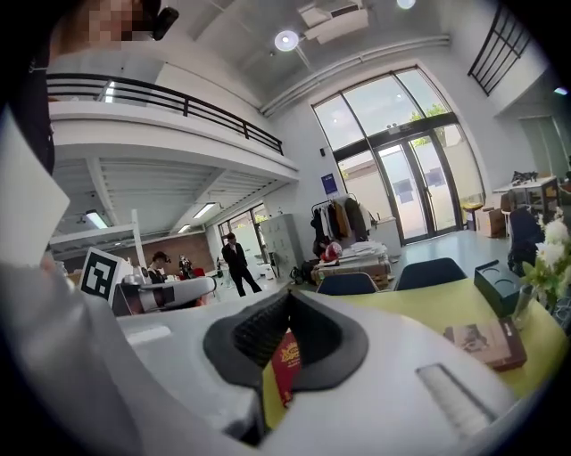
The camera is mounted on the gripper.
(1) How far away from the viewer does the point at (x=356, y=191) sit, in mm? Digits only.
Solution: 3077
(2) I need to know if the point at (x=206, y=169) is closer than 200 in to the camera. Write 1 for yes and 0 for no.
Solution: 1
